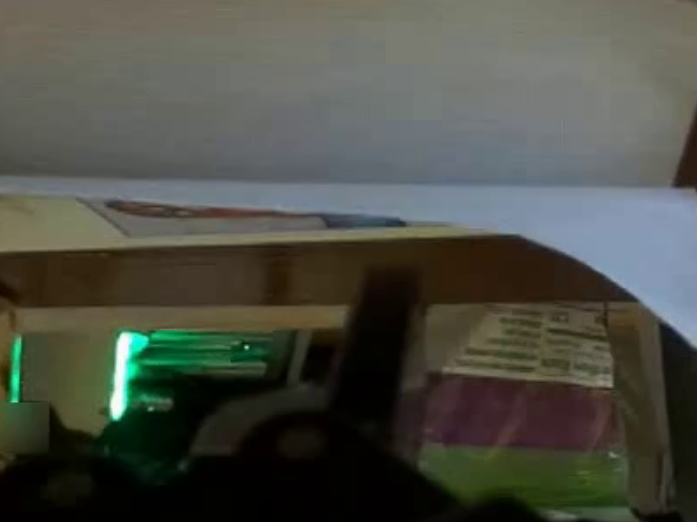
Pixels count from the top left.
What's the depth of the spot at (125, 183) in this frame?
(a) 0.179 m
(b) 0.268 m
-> (b)
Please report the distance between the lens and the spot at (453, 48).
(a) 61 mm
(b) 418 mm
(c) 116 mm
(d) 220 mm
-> (d)
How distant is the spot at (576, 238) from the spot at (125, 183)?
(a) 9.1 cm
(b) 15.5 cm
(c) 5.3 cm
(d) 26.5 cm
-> (a)
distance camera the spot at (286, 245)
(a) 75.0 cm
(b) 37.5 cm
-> (b)
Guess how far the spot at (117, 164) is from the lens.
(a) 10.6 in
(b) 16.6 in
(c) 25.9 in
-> (a)
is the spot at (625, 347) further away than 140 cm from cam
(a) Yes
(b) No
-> (b)
